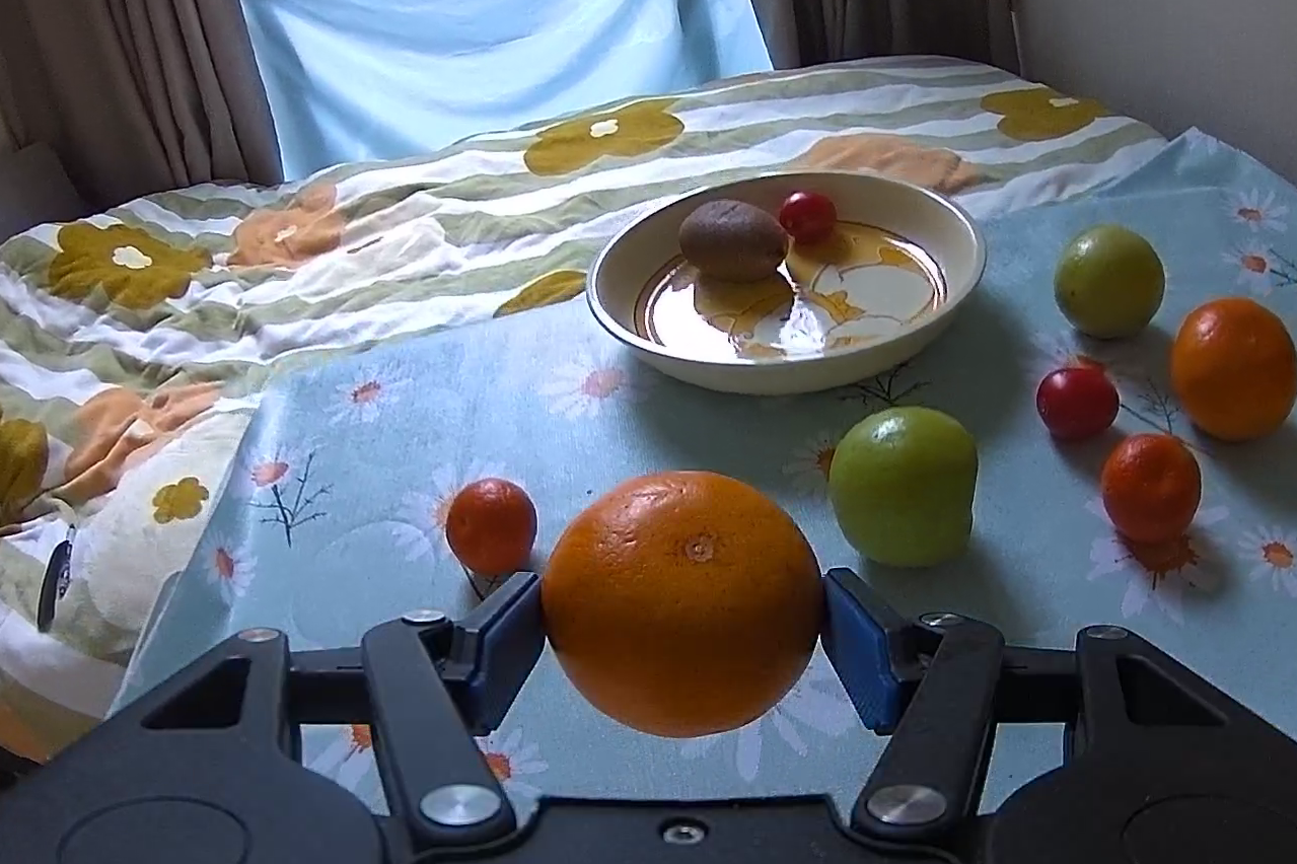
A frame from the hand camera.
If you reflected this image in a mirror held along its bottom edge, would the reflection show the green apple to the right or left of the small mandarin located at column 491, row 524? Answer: right
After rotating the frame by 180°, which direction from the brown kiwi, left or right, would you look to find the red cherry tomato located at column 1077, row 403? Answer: left
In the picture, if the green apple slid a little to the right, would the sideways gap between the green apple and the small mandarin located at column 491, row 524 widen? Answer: yes
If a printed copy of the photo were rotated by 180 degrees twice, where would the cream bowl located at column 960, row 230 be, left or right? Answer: right
